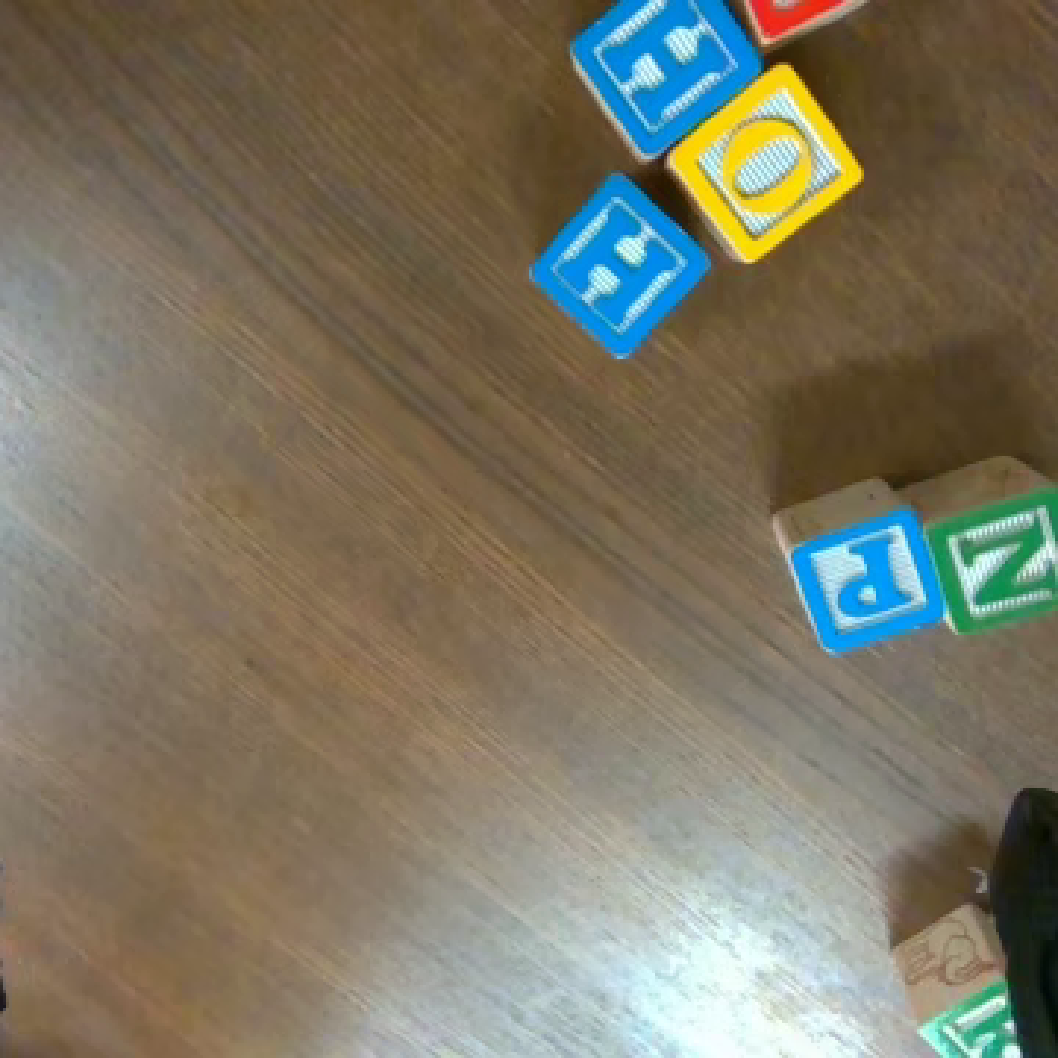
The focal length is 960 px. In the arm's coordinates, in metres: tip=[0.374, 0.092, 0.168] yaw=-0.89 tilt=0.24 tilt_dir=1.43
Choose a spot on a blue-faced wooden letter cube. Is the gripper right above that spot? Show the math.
Blue-faced wooden letter cube: pixel (618, 268)
Where the gripper would land: (567, 477)
Offset right in the image ≈ 0.012 m
Offset up in the image ≈ 0.056 m
Image right, in the arm's axes = (cos(yaw), sin(yaw)) = (cos(-0.89), sin(-0.89)) = (0.629, -0.777)
Image up, in the arm's axes = (-sin(yaw), cos(yaw)) = (0.777, 0.629)
Move = offset right × image right + offset up × image up = 0.012 × (0.629, -0.777) + 0.056 × (0.777, 0.629) = (0.051, 0.026) m
Target = tip + move = (0.374, 0.092) + (0.051, 0.026) = (0.425, 0.118) m
Distance to move = √(0.051² + 0.026²) = 0.057 m
Lined up (within 0.02 m)? 0.057 ≥ 0.02, so no
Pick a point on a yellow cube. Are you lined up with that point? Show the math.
Yellow cube: pixel (762, 163)
Where the gripper would land: (567, 477)
Offset right in the image ≈ 0.042 m
Offset up in the image ≈ 0.078 m
Image right, in the arm's axes = (cos(yaw), sin(yaw)) = (cos(-0.89), sin(-0.89)) = (0.629, -0.777)
Image up, in the arm's axes = (-sin(yaw), cos(yaw)) = (0.777, 0.629)
Move = offset right × image right + offset up × image up = 0.042 × (0.629, -0.777) + 0.078 × (0.777, 0.629) = (0.087, 0.016) m
Target = tip + move = (0.374, 0.092) + (0.087, 0.016) = (0.461, 0.108) m
Distance to move = √(0.087² + 0.016²) = 0.088 m
Lined up (within 0.02 m)? 0.088 ≥ 0.02, so no
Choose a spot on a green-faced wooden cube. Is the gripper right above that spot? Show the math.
Green-faced wooden cube: pixel (988, 509)
Where the gripper would land: (567, 477)
Offset right in the image ≈ 0.098 m
Offset up in the image ≈ 0.004 m
Image right, in the arm's axes = (cos(yaw), sin(yaw)) = (cos(-0.89), sin(-0.89)) = (0.629, -0.777)
Image up, in the arm's axes = (-sin(yaw), cos(yaw)) = (0.777, 0.629)
Move = offset right × image right + offset up × image up = 0.098 × (0.629, -0.777) + 0.004 × (0.777, 0.629) = (0.065, -0.074) m
Target = tip + move = (0.374, 0.092) + (0.065, -0.074) = (0.439, 0.018) m
Distance to move = √(0.065² + (-0.074)²) = 0.098 m
Lined up (within 0.02 m)? 0.098 ≥ 0.02, so no
